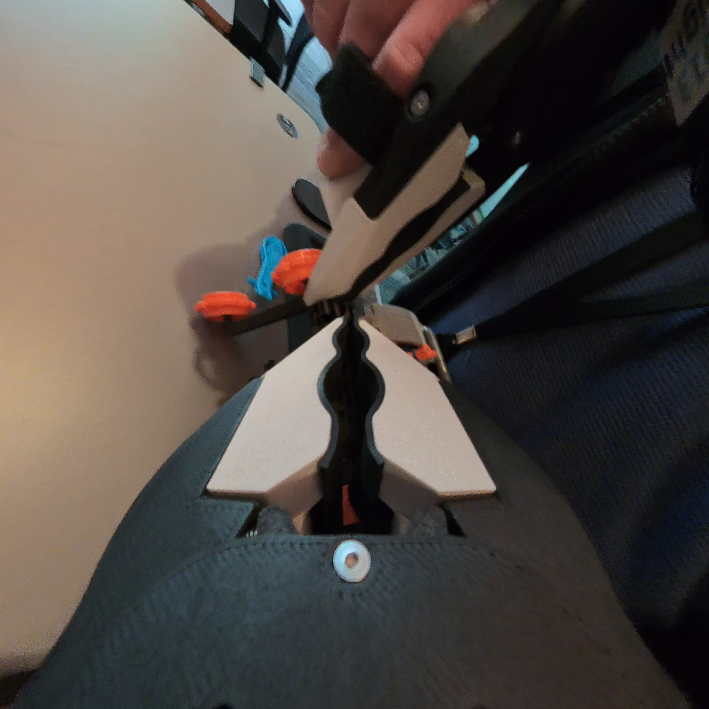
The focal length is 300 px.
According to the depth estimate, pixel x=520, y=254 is 20.8 cm from the camera.
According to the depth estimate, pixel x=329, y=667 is 3.9 cm from the camera.
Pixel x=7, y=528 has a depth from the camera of 12.4 cm.
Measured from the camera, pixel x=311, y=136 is 44.6 cm away.
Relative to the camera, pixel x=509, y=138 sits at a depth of 11.1 cm.
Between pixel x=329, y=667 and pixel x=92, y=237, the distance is 24.6 cm.
